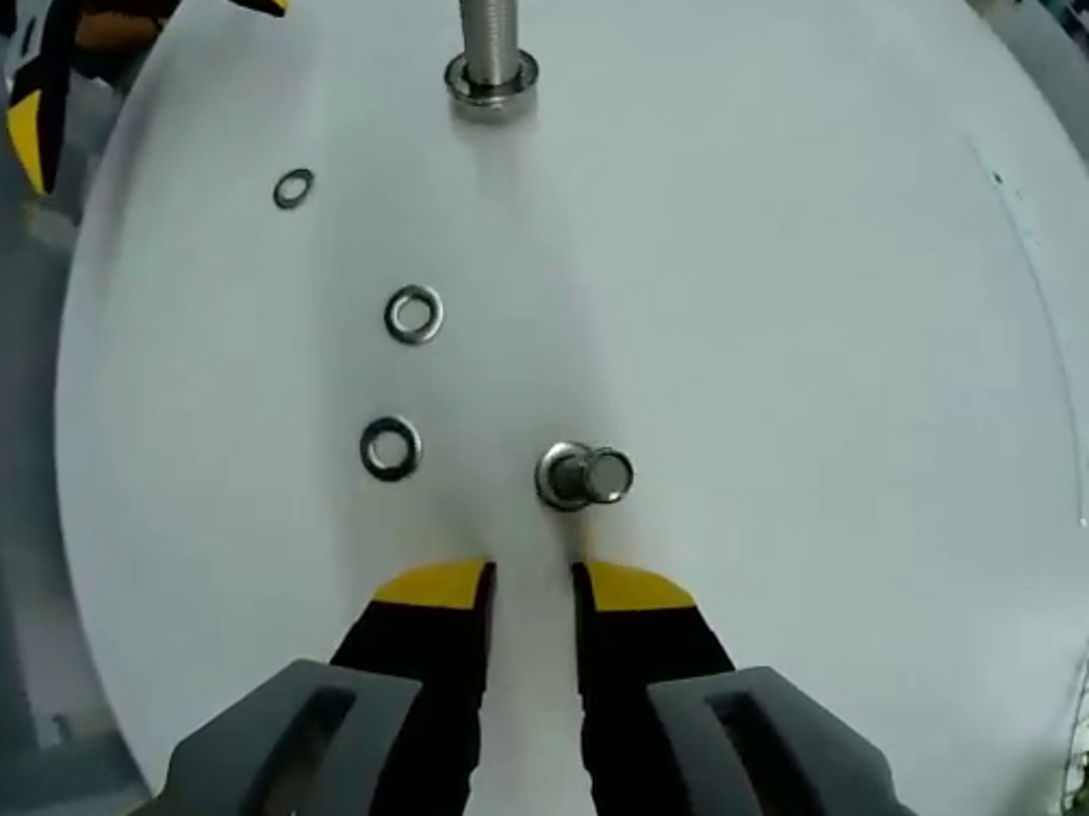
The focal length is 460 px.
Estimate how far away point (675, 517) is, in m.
0.12
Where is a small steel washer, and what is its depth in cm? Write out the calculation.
Pixel: (391, 424)
Edge pixels: (391, 415), (391, 480)
Span in pixels = 480 - 415 = 65 px
Real span ≈ 1.9 cm
Distance from the camera = focal length × real span / span in pixels = 460 × 1.9 / 65 = 13.4 cm
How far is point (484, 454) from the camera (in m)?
0.13
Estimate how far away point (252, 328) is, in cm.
14.3
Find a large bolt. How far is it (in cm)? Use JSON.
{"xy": [491, 81], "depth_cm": 14.6}
